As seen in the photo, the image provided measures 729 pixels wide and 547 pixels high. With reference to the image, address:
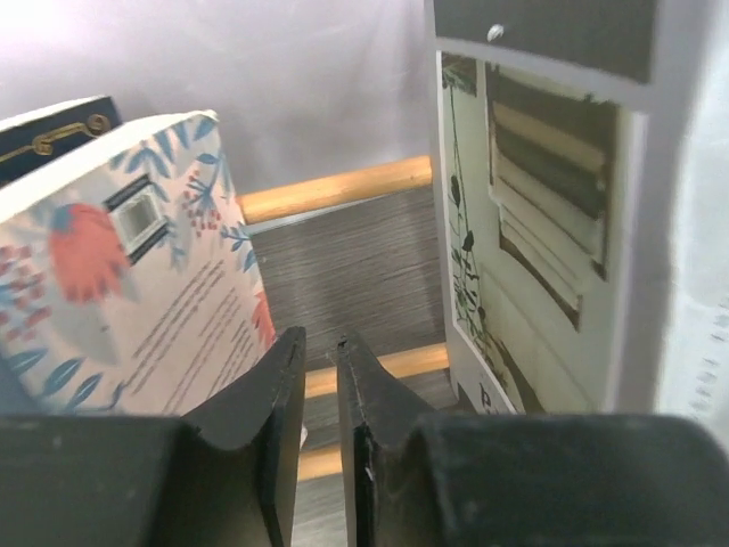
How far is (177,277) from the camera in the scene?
174 mm

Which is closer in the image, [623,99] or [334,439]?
[623,99]

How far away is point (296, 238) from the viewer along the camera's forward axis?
371 mm

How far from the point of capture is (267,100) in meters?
0.275

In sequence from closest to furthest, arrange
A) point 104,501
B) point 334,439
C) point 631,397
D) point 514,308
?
1. point 104,501
2. point 631,397
3. point 514,308
4. point 334,439

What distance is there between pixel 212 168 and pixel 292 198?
0.164ft

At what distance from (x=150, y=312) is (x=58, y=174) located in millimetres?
51

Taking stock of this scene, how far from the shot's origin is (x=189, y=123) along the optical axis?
18.8 cm

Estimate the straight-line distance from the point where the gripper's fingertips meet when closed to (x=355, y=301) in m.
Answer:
0.209

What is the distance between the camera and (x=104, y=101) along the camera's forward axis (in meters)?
0.189

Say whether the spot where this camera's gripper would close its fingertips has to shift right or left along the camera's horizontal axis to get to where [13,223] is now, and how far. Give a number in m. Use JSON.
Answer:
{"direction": "left", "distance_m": 0.072}

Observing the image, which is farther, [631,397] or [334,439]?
[334,439]

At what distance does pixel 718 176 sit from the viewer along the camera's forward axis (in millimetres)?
96

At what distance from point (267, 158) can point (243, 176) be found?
0.023 m

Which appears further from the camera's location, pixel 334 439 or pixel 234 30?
pixel 334 439

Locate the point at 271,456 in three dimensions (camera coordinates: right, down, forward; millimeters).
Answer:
(-14, 27, 72)

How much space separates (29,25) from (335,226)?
227 millimetres

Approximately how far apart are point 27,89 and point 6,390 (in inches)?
6.52

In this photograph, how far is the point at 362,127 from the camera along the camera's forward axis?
1.076 feet

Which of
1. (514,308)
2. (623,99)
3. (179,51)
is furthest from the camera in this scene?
(179,51)

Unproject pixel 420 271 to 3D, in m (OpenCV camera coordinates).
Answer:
(0.040, -0.001, 0.364)

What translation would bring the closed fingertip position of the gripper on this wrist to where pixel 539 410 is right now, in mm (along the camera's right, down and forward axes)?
(83, 35, 51)

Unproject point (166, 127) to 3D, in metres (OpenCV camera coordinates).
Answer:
(-0.072, -0.053, 0.175)

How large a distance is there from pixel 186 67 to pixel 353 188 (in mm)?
101

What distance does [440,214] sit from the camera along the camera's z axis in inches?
10.44

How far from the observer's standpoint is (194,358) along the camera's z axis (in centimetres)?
18.1

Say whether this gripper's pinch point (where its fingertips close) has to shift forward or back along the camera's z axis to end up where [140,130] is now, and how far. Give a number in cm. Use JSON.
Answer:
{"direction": "forward", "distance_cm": 3.0}
